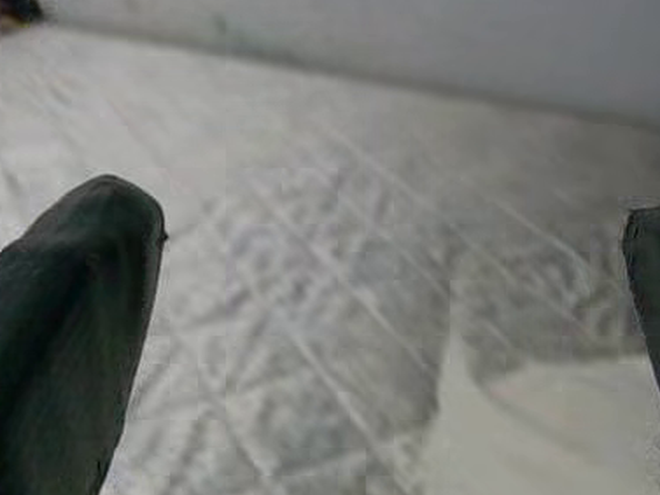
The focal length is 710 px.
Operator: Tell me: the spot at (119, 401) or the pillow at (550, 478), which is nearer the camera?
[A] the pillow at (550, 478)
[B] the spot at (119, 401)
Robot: [B] the spot at (119, 401)
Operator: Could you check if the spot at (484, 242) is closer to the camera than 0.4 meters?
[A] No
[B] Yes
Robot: [A] No
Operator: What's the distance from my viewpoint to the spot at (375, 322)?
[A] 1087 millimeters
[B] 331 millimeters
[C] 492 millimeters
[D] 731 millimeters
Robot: [D] 731 millimeters
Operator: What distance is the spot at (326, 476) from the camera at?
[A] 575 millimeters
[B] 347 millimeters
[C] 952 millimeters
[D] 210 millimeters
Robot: [A] 575 millimeters
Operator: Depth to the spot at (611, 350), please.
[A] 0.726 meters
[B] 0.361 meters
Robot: [A] 0.726 meters
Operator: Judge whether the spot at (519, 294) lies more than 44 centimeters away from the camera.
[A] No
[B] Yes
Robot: [B] Yes
